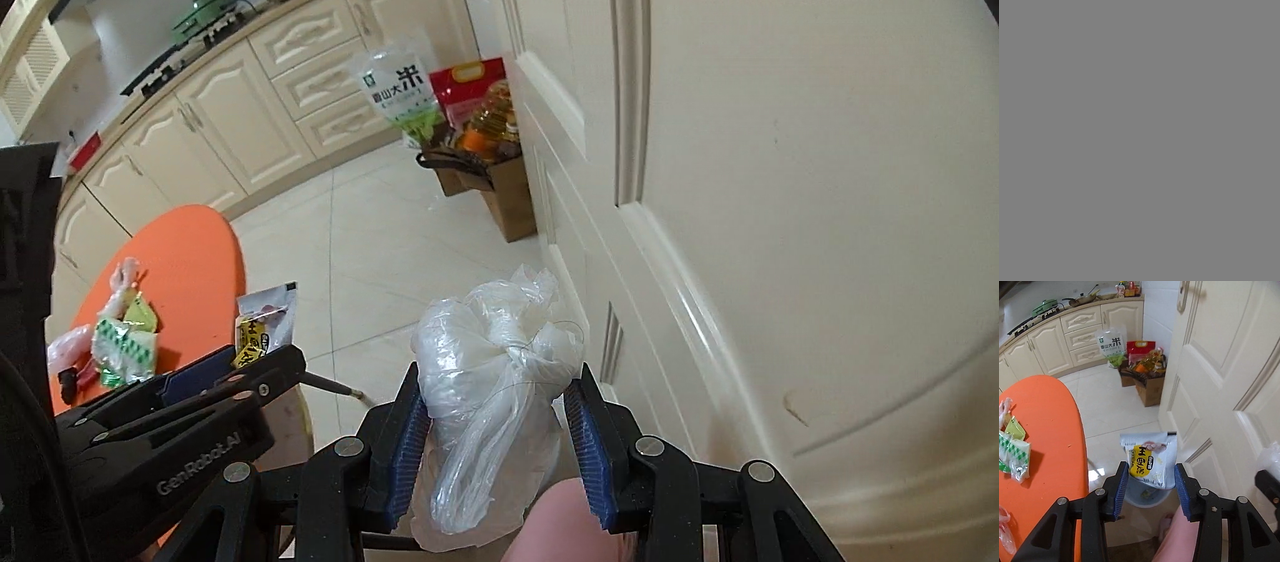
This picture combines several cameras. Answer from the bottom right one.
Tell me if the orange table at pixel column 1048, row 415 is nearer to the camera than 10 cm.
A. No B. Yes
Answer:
A
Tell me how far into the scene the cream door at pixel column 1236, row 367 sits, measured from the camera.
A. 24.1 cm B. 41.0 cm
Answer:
A
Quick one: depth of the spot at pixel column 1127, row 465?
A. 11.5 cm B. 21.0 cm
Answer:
A
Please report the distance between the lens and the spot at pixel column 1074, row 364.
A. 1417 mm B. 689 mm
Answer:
A
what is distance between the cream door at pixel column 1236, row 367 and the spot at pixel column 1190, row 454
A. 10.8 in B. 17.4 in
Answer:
B
